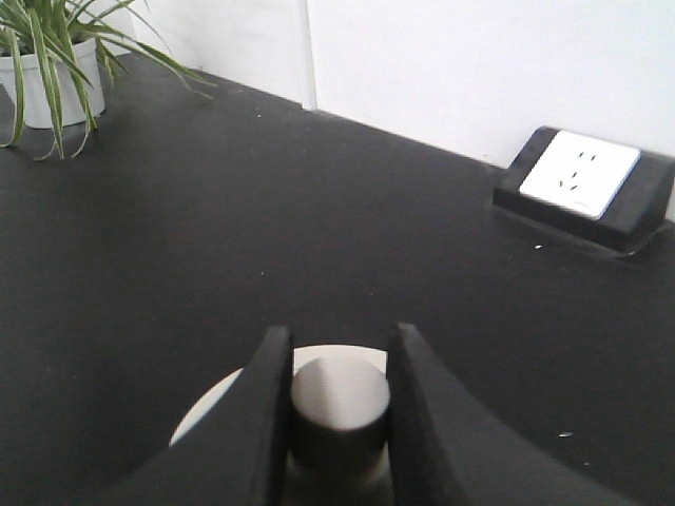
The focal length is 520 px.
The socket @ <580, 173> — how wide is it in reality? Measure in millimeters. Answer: It measures about 84 millimeters.
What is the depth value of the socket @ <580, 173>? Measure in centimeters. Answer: 54.3 centimeters, roughly.
